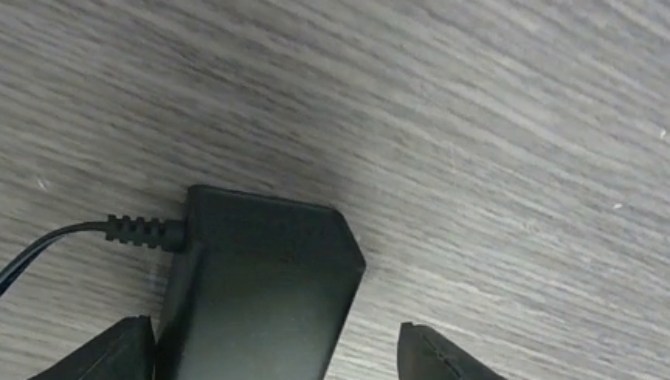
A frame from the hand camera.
the spot at pixel (x=438, y=371) camera depth (centimetres) = 11
the power adapter near (x=256, y=318) camera depth (centimetres) = 13
the spot at pixel (x=221, y=75) camera depth (centimetres) = 13
the spot at pixel (x=529, y=17) camera depth (centimetres) = 14
the spot at pixel (x=593, y=95) camera depth (centimetres) = 15
the spot at pixel (x=338, y=321) camera depth (centimetres) = 13
camera-to-spot at pixel (x=90, y=10) distance (centimetres) = 12
